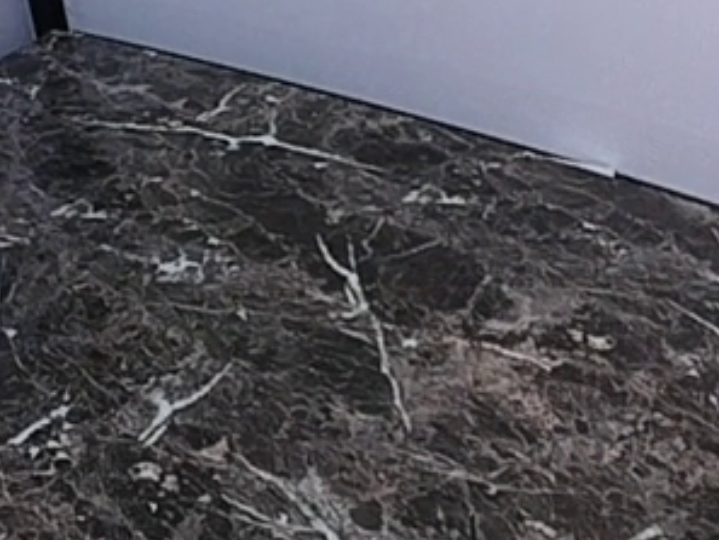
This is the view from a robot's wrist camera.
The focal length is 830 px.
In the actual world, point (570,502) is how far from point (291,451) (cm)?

13.8 cm

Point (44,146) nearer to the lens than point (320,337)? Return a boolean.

false

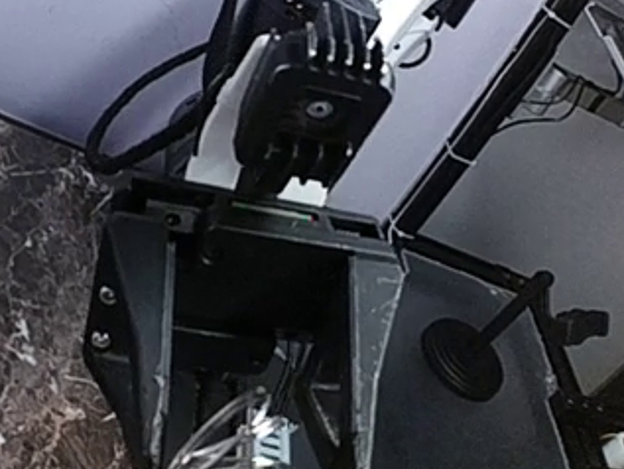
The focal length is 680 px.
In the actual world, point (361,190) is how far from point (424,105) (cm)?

13.7 cm

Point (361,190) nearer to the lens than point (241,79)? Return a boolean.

false

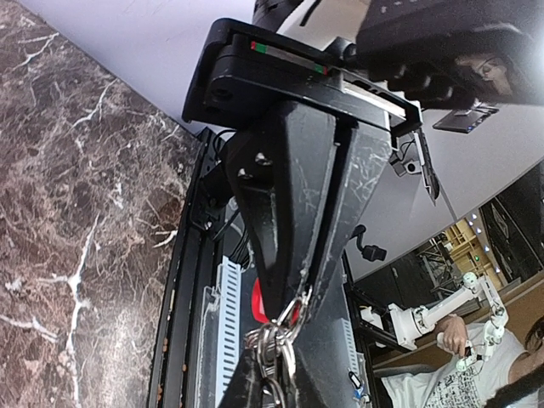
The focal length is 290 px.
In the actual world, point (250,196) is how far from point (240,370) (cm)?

7.5 cm

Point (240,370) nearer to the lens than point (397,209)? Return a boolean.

true

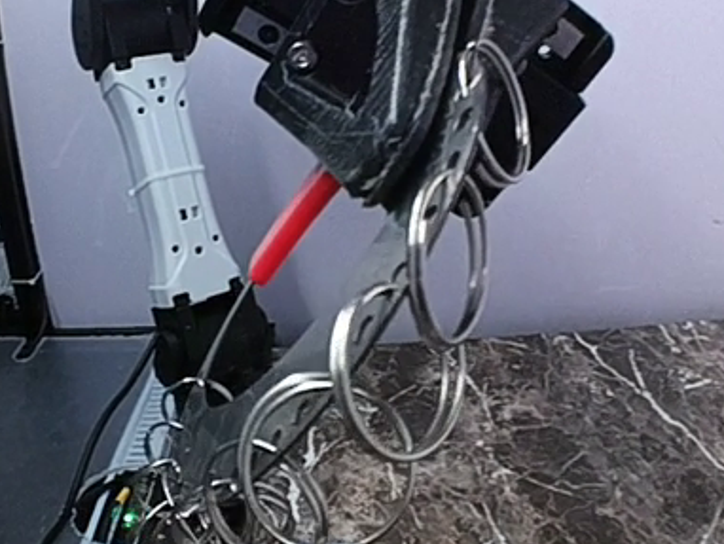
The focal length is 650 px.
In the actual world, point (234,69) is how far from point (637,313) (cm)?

57.8 cm

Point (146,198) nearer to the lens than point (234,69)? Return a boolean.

true

